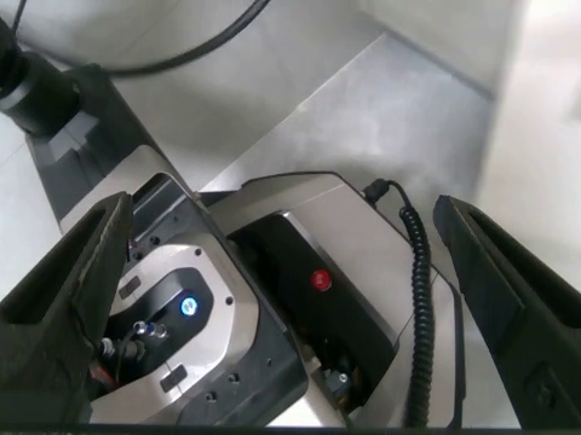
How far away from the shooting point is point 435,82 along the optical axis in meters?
0.868

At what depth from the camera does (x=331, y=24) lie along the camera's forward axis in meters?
0.822

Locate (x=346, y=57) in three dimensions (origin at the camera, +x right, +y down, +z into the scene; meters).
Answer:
(0.126, -0.361, 0.911)

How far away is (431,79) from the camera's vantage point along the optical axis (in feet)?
2.861

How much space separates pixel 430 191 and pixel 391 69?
305 millimetres

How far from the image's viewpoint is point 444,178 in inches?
31.71

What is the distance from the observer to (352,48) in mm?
906

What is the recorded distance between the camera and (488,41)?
2.050ft

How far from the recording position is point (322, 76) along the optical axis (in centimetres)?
91.7

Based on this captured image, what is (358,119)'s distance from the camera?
0.926 metres

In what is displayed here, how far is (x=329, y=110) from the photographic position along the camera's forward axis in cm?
96.6

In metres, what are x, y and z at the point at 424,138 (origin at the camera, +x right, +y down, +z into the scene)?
(0.274, -0.163, 0.847)

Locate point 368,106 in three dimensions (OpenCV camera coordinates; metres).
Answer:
(0.175, -0.250, 0.921)
